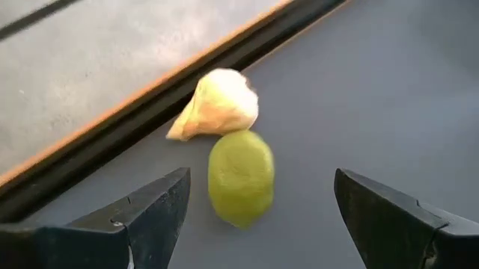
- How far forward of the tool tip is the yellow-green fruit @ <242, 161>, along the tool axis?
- 28 mm
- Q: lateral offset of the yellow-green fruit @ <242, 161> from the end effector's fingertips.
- 10 mm left
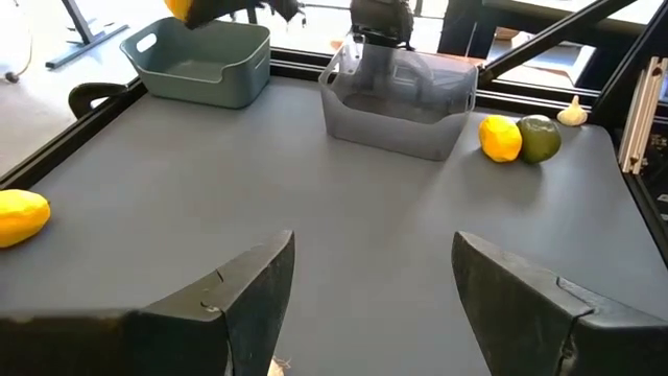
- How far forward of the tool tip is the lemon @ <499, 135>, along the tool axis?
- 332 mm
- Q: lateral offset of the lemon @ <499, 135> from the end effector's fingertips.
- 196 mm right
